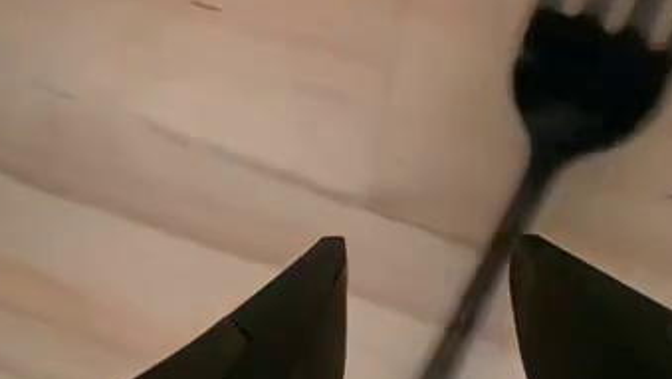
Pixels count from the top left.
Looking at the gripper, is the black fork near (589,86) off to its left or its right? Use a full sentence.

The black fork near (589,86) lies to the gripper's right.

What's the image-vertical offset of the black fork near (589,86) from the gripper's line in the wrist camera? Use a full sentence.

The up/down move of the end effector in its own frame that lines it up with the black fork near (589,86) is 24mm up.

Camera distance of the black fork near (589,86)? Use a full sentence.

In this image, the depth of the black fork near (589,86) is roughly 121mm.

